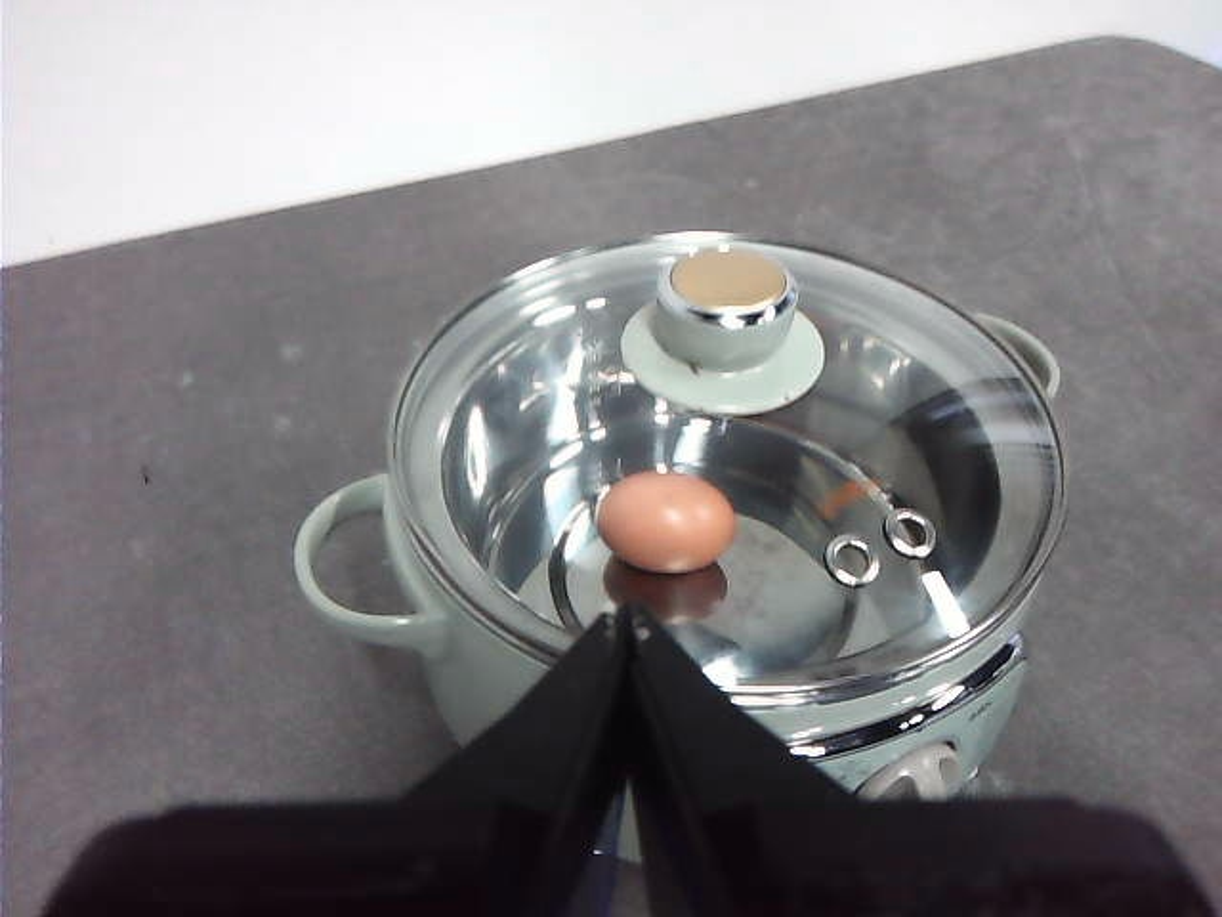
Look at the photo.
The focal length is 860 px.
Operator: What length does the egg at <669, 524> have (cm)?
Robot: Around 6 cm.
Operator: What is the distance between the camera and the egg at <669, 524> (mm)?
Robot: Around 346 mm.
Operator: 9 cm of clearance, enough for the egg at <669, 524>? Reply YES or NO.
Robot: YES.
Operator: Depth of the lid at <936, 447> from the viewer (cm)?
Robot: Around 35 cm.
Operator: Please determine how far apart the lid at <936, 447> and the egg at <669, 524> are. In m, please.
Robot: Around 0.11 m.
